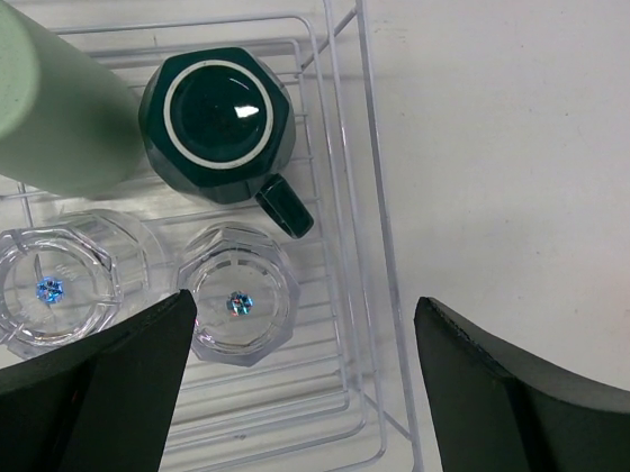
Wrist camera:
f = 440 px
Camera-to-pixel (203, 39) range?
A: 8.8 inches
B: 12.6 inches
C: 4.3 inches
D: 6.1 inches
B
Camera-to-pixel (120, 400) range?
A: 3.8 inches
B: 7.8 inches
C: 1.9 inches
A
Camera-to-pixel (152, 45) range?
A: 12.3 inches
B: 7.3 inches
A
